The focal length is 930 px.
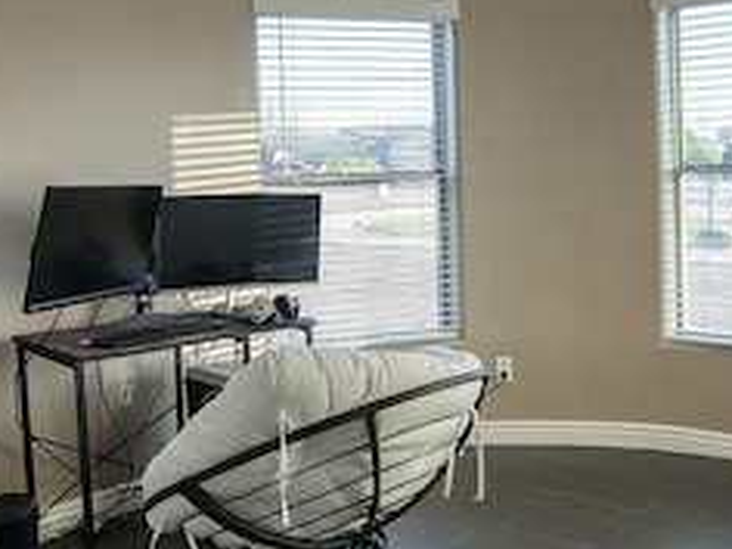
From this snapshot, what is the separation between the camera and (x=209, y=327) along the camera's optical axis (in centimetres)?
341

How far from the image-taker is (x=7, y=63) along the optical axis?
10.9 ft

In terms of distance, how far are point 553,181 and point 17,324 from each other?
246cm

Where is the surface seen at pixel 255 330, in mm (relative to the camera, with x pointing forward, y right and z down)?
(3490, -404, 193)

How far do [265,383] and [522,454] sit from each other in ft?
8.29

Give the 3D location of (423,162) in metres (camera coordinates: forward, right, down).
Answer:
(4.48, 0.28, -0.55)

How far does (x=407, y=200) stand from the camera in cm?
447

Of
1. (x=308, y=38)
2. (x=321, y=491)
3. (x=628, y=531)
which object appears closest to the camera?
(x=321, y=491)

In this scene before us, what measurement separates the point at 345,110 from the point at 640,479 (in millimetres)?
2076

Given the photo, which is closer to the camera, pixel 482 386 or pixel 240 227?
pixel 482 386

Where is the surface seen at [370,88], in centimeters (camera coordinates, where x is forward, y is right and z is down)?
(435, 2, -89)

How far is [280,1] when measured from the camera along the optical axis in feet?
13.3

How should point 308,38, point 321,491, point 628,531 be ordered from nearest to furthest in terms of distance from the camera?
point 321,491 → point 628,531 → point 308,38

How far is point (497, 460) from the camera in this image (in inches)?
174

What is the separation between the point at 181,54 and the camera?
3.83 m

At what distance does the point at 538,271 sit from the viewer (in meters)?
4.51

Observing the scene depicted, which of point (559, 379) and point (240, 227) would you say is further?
point (559, 379)

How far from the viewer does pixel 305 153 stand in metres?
4.26

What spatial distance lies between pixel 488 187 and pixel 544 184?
268mm

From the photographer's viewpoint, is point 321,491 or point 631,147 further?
point 631,147

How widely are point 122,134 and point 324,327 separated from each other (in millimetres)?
1335

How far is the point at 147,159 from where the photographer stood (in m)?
3.77

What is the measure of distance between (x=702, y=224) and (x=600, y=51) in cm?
93
